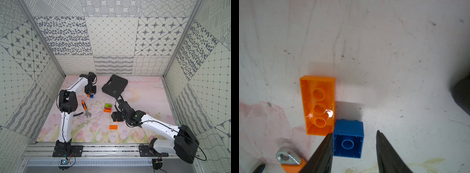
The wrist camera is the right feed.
What margin of depth does pixel (448, 162) have over the blue brick at (348, 143)? I need it in m. Reply in plain English.
=> By about 0.034 meters.
How far is the orange brick at (318, 104) from me, looking through this camera? I need it in m. Reply in plain English.
=> Maybe 0.096 meters.
At what distance from the camera does pixel (469, 101) appear? I need it in m. Reply in plain English.
=> That's 0.082 meters.
Between pixel (431, 159) and pixel (284, 30), which is further from where the shot was taken? Reply in plain English.
=> Pixel (431, 159), by depth.
Q: distance between the blue brick at (348, 143) and the orange brick at (318, 104)? I need it in m. Reply in plain English.
=> Roughly 0.052 meters.
Say how far pixel (284, 30) is from pixel (458, 53). I need it in m. Reply in plain English.
=> I get 0.162 meters.
